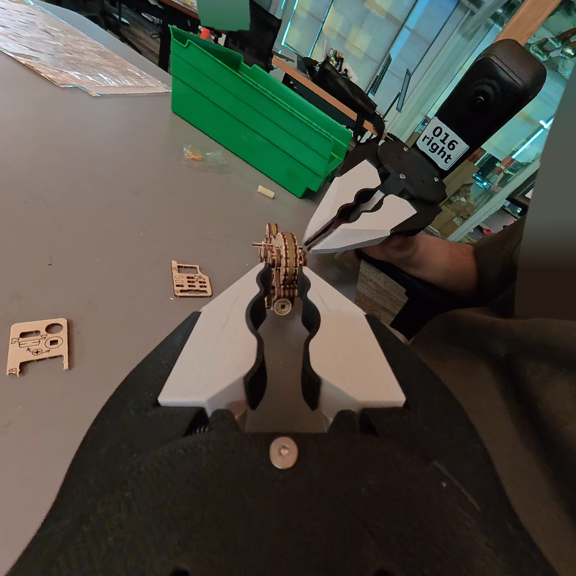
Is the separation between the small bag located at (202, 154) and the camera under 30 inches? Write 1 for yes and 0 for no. 1
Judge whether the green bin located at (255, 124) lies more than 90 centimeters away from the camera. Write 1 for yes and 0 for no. 0
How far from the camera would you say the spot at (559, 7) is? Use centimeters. 295.4
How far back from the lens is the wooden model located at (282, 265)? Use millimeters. 143
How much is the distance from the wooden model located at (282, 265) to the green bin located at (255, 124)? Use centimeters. 33.1
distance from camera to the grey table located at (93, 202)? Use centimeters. 20.9
